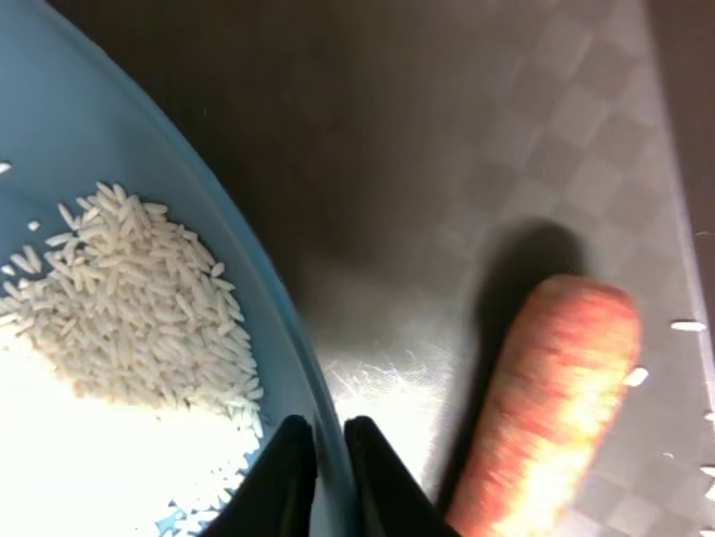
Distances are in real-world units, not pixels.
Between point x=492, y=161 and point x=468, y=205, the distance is 0.5 in.
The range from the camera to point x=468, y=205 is 5.0 in.
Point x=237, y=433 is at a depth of 4.7 in.
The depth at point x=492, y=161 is 4.9 in.
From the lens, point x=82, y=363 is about 4.6 in away.
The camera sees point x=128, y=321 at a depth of 4.6 in.
